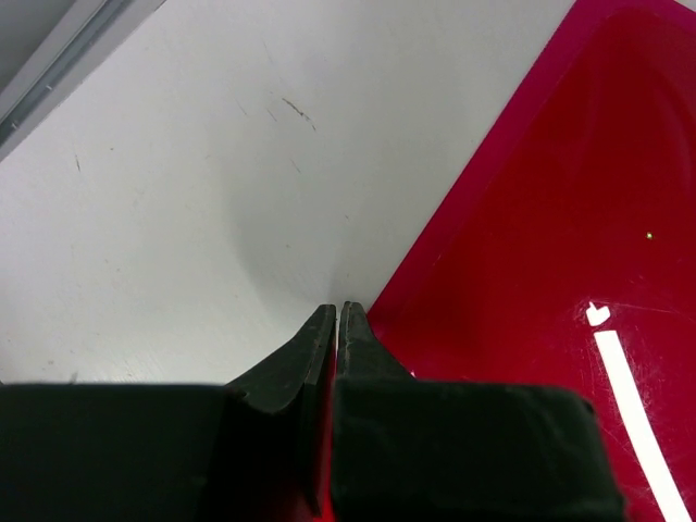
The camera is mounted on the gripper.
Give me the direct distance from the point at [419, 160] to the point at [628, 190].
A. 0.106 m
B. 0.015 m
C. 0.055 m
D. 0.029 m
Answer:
C.
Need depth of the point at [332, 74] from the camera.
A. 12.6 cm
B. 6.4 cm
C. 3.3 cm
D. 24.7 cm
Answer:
A.
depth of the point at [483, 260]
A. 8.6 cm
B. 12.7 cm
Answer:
B.
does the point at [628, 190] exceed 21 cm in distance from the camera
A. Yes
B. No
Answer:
B.
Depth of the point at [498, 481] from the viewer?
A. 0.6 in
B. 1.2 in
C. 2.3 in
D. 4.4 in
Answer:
B.
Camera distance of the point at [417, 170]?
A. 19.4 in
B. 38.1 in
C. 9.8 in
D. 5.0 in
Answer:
D.
